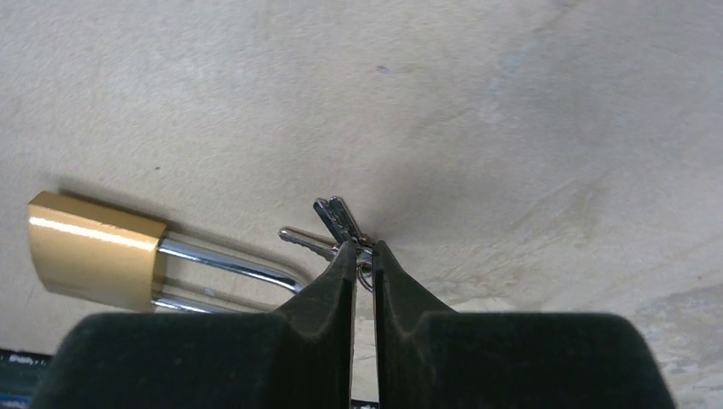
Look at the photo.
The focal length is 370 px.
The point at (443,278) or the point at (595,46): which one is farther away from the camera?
the point at (443,278)
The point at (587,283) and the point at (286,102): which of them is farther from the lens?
the point at (587,283)
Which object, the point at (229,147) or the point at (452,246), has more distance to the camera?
the point at (452,246)
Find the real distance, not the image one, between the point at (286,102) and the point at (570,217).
roughly 4.5 inches
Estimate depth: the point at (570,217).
roughly 5.7 inches
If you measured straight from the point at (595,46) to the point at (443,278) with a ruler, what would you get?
roughly 4.2 inches
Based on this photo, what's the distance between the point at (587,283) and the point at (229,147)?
roughly 6.4 inches
